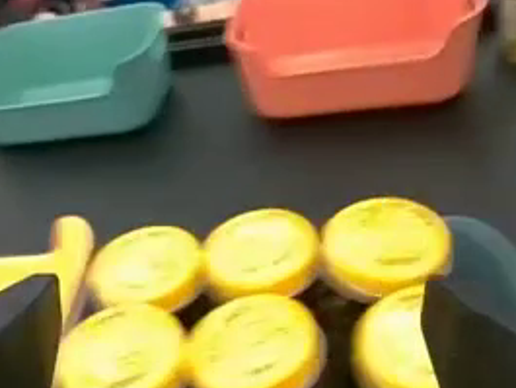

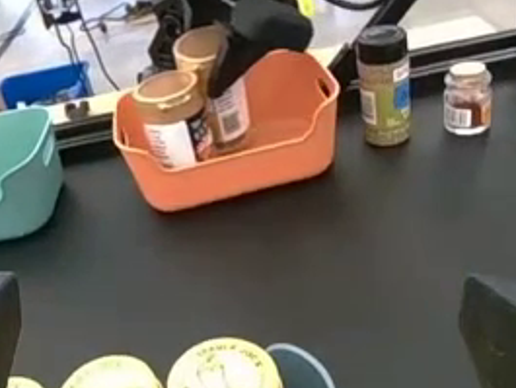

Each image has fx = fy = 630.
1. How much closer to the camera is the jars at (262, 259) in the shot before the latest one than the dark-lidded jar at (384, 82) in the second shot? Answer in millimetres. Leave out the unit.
303
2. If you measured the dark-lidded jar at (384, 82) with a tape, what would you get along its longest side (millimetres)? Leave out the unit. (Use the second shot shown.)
115
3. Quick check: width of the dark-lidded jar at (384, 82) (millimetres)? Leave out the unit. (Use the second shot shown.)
45
